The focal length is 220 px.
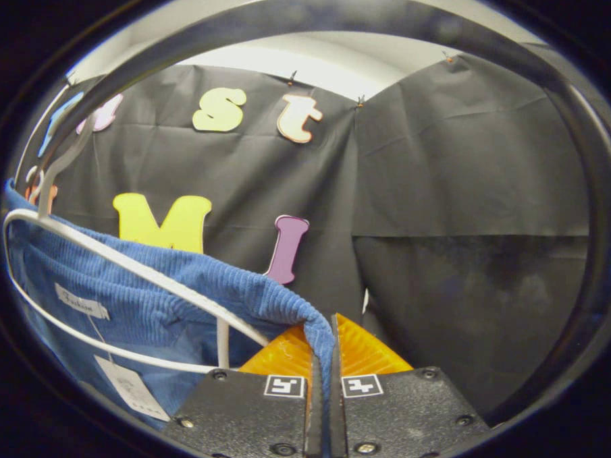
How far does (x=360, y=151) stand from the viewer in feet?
2.877

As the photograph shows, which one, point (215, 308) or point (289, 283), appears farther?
point (289, 283)

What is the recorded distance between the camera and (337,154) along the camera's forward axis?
85.8 cm

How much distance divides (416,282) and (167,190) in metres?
0.801

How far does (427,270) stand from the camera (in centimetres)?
55.9

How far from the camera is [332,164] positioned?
33.01 inches

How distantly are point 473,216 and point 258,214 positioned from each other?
0.611 m

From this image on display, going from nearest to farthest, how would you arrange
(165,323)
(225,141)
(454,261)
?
(165,323) < (454,261) < (225,141)

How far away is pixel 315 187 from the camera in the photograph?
781mm

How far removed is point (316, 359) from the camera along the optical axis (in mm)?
88

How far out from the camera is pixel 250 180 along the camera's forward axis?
0.672 metres

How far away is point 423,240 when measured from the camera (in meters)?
0.585

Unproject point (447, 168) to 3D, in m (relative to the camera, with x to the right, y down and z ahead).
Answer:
(0.399, -0.207, 0.521)

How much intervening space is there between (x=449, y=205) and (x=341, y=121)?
64.9cm

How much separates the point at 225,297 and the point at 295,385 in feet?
0.271

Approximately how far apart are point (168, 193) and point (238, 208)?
0.228 m

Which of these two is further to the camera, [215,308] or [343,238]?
[343,238]

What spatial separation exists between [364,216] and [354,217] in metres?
0.055

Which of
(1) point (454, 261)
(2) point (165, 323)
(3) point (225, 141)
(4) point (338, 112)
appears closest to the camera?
(2) point (165, 323)

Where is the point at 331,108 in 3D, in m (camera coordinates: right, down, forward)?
(0.109, -0.622, 0.866)

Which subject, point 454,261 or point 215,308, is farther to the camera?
point 454,261

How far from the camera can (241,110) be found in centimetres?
67.6

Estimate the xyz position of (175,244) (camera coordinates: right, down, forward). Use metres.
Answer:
(-0.371, 0.041, 0.559)
